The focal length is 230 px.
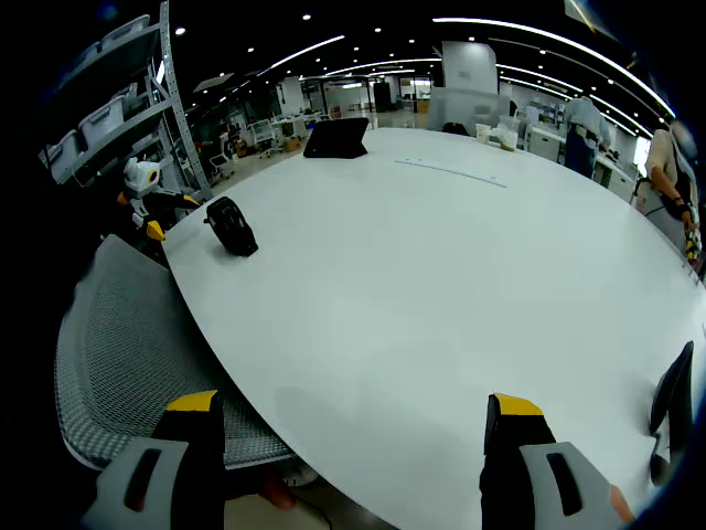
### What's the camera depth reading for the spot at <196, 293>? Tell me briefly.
The camera is 28.5 cm from the spot at <196, 293>.

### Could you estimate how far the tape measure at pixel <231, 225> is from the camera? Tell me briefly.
Roughly 31.3 cm from the viewpoint.

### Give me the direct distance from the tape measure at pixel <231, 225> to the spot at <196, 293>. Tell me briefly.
It comes to 11.4 cm.

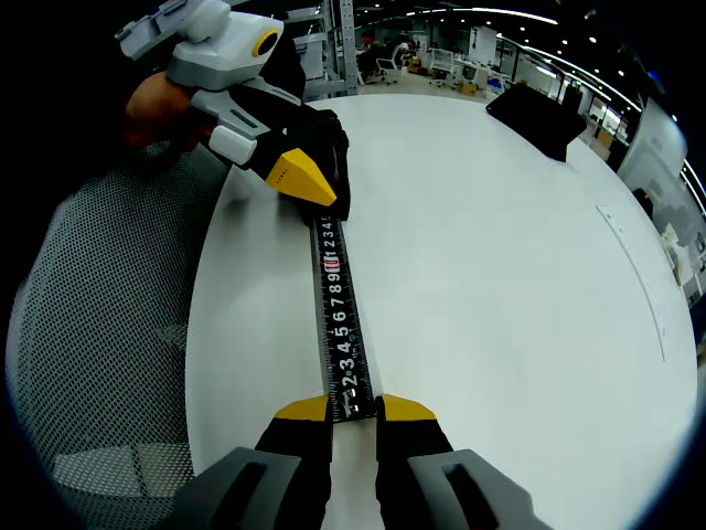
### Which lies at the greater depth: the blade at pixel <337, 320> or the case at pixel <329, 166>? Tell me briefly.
My answer is the case.

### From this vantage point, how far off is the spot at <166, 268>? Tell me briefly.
Depth: 17.6 cm.

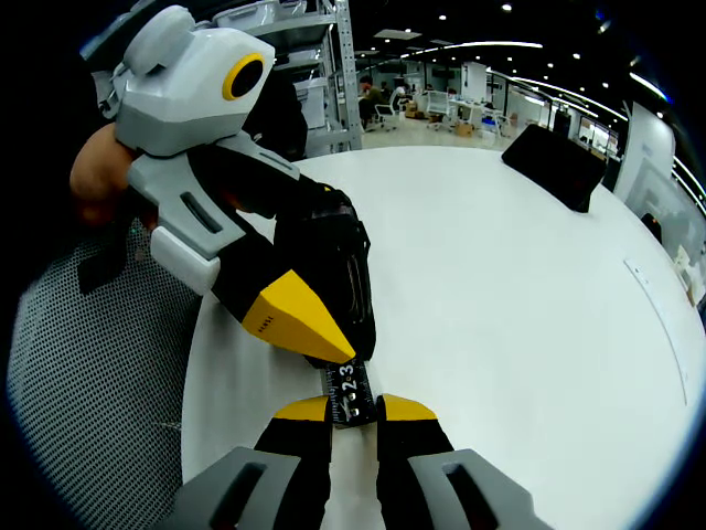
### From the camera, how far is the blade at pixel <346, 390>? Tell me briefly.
Around 11.2 cm.

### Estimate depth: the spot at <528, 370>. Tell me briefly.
I'd say 11.7 cm.

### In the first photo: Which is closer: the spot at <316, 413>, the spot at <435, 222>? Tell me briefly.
The closer one is the spot at <316, 413>.

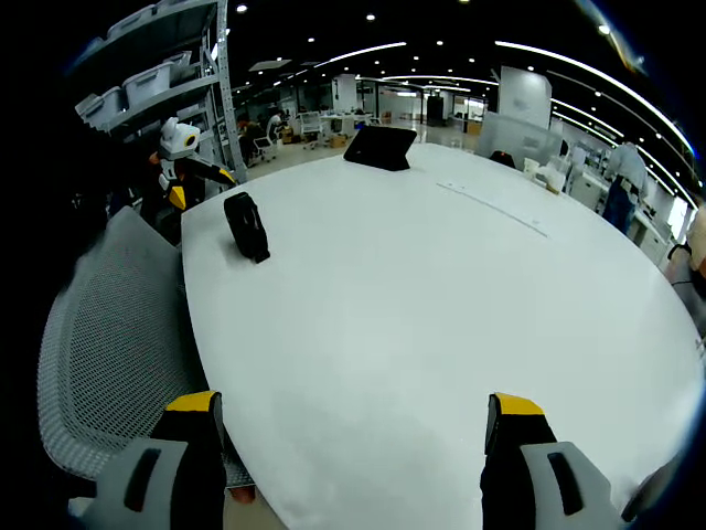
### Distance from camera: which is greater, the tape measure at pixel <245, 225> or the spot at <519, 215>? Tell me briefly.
The spot at <519, 215> is more distant.

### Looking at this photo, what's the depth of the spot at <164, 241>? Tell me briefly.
That's 35.0 cm.

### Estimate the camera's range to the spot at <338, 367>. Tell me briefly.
About 19.6 cm from the camera.

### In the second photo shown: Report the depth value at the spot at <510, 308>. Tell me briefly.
Close to 14.6 cm.

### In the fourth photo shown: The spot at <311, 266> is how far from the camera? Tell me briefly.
I'd say 29.6 cm.

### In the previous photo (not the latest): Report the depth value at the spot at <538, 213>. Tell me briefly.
About 23.2 cm.

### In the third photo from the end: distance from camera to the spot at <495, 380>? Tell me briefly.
It's about 12.2 cm away.

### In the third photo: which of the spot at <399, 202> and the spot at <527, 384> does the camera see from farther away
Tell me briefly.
Probably the spot at <399, 202>.

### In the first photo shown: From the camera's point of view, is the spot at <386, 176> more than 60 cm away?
No

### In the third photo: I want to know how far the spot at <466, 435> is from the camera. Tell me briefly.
I'd estimate 10.0 cm.

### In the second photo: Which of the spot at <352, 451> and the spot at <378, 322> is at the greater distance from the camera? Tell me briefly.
The spot at <378, 322> is farther.

